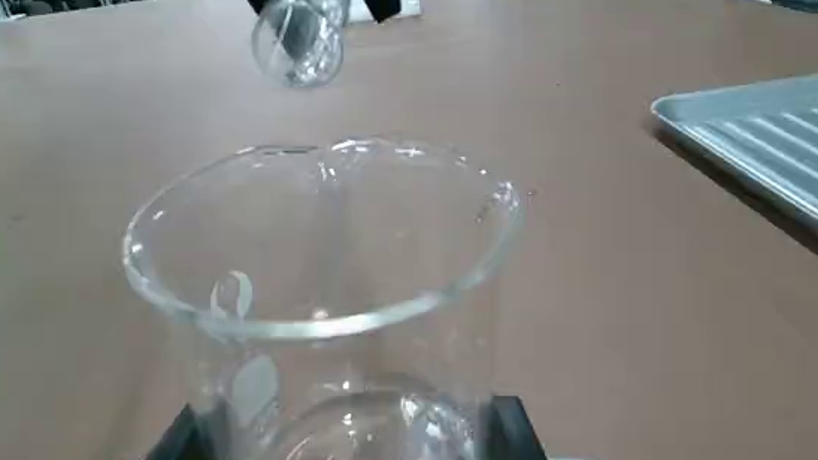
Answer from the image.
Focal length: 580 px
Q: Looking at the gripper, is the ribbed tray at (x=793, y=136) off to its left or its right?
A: Right.
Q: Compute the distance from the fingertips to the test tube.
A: Roughly 4.6 inches.
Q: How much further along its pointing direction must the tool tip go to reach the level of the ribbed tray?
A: Roughly 7.4 inches.
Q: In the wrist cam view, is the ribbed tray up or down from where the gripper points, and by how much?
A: Up by 2.9 inches.
